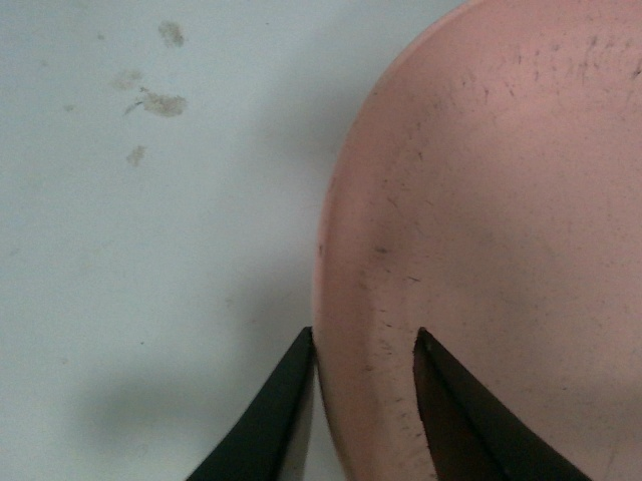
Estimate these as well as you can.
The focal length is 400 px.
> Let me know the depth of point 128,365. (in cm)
Roughly 11.9 centimetres.
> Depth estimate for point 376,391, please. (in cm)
It's about 10.2 centimetres away.
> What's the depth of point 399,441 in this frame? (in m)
It's roughly 0.101 metres from the lens.
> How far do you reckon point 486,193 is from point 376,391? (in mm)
Approximately 69 millimetres.
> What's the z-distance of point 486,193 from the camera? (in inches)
4.9 inches, roughly.
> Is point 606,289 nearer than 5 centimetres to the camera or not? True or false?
false
